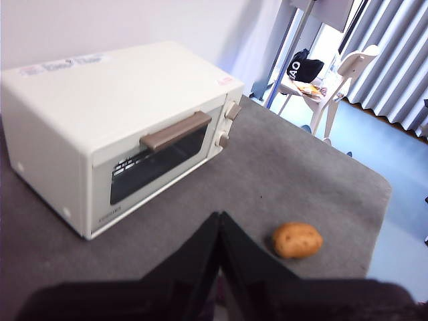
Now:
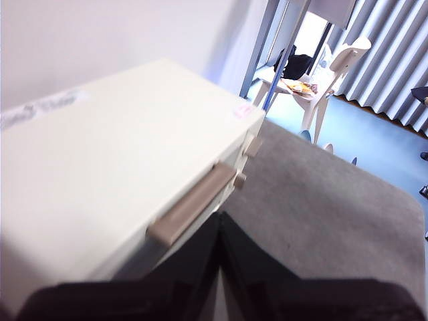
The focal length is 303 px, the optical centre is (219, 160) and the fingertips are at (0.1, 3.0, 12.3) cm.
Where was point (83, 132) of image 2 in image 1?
[104, 79]
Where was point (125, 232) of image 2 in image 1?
[121, 134]
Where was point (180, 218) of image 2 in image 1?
[164, 135]
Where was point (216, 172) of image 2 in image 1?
[196, 116]
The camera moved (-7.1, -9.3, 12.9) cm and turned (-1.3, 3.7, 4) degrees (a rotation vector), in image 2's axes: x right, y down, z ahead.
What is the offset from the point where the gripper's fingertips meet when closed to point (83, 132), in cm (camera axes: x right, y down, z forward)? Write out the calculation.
In image 1: (104, 79)
Lens distortion: small
Corrected for the turn = (104, 79) rotated by (1.3, -3.7, -4) degrees = (74, 78)
Disparity in y = 78 − 132 = -54 px
Pixels from centre = 78 − 160 = -82 px
Depth = (focal length × move down − pixels from centre × move ahead) / disparity = (303 × (-9.3) − (-82) × 12.9) / (-54) = (-2817.9 − (-1057.8)) / (-54) = -1760.1 / (-54) = 32.6 cm
Right of the camera ≈ -14.4 cm
Down from the camera ≈ -3.1 cm
From the fingertips = (right, down, depth) − fingertips = (-14.4, -3.1, 32.6) − (0.1, 3.0, 12.3) = (-14.5, -6.1, 20.3) cm
Between the fingers? no
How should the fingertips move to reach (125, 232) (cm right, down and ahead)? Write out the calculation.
In image 1: (121, 134)
Lens distortion: small
Corrected for the turn = (121, 134) rotated by (1.3, -3.7, -4) degrees = (97, 134)
Disparity in y = 134 − 232 = -98 px
Pixels from centre = 134 − 160 = -26 px
Depth = (focal length × move down − pixels from centre × move ahead) / disparity = (303 × (-9.3) − (-26) × 12.9) / (-98) = (-2817.9 − (-335.4)) / (-98) = -2482.5 / (-98) = 25.3 cm
Right of the camera = (x − centre x) × depth / focal length = (125 − 219) × 25.3 / 303 = -7.8 cm
Down from the camera = (y − centre y) × depth / focal length = (232 − 160) × 25.3 / 303 = 6.0 cm
From the fingertips = (right, down, depth) − fingertips = (-7.8, 6.0, 25.3) − (0.1, 3.0, 12.3) = (-7.9, 3.0, 13.0) cm
Between the fingers? no
